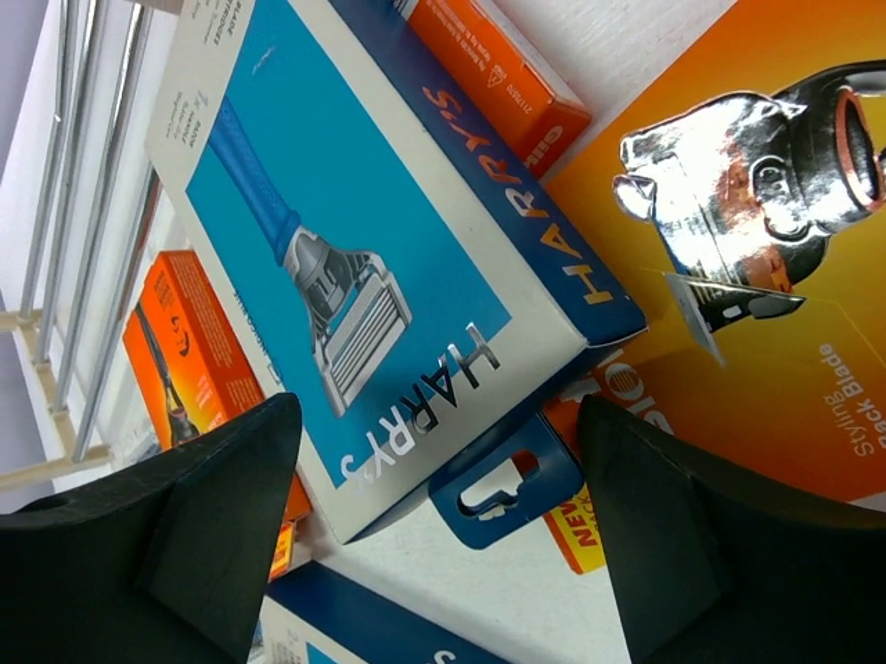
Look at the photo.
Should a person facing the camera turn right to look at the orange pack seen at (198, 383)?
yes
To line up the gripper with the orange pack, which way, right or left, should the gripper be moved in the camera's view?
left
